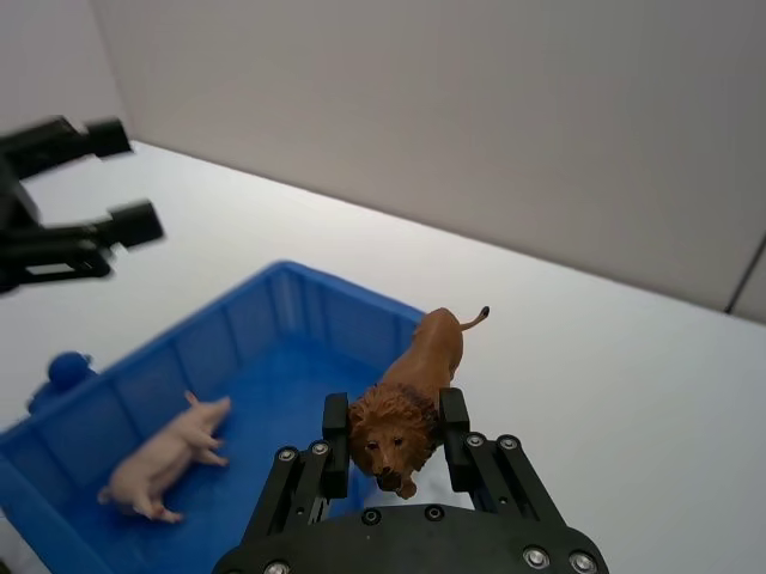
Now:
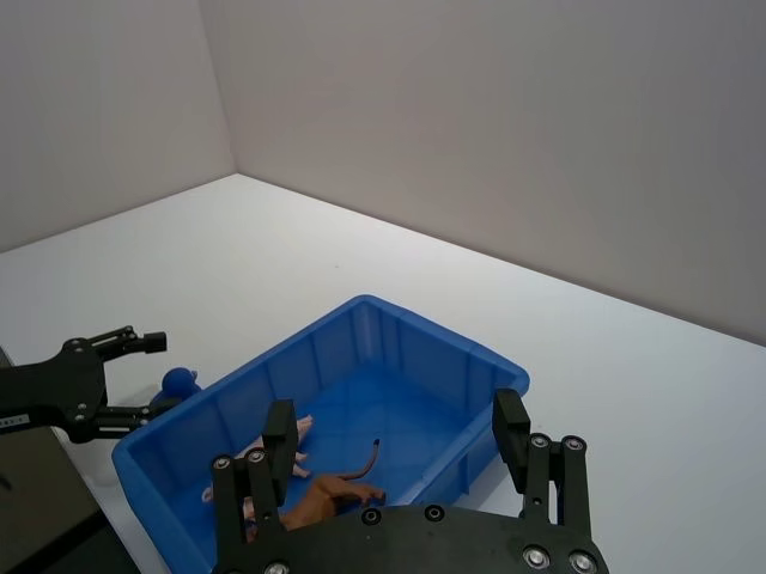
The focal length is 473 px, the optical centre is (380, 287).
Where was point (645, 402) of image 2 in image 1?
[569, 356]
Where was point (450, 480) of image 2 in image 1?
hidden
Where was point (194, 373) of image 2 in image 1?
[87, 357]
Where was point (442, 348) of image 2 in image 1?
[369, 313]
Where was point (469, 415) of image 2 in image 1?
hidden
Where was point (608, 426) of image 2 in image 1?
[536, 381]
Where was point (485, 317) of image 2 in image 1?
[410, 282]
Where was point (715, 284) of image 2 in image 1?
[626, 240]
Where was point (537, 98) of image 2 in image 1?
[456, 55]
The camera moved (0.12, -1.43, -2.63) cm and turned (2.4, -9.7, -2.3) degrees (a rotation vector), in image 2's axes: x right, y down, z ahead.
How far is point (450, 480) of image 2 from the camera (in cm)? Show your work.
Match in image 1: hidden, so can't triangulate
Depth ≈ 30.9 cm
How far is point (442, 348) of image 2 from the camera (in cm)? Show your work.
Match in image 1: (369, 313)
Lens distortion: small
Without the rotation = (369, 313) rotated by (-2.4, 9.7, 2.3) degrees = (448, 334)
Shift in y = 334 - 348 = -14 px
Pixels from centre = 334 - 287 = 47 px
Depth = (focal length · move down - pixels from centre · move ahead) / shift = (473 · (-1.43) - 47 · (-2.63)) / (-14) = (-676.39 - (-123.61)) / (-14) = -552.78 / (-14) = 39.5 cm
